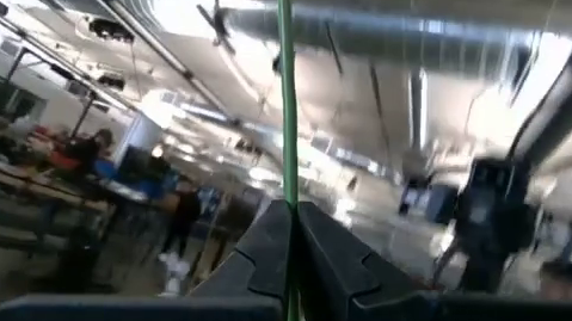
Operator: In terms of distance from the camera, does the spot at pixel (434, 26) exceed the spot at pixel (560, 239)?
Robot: yes
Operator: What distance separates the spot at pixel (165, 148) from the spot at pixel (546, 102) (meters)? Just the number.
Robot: 4.28
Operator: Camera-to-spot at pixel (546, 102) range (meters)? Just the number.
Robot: 2.19
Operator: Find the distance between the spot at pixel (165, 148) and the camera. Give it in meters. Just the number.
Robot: 5.17
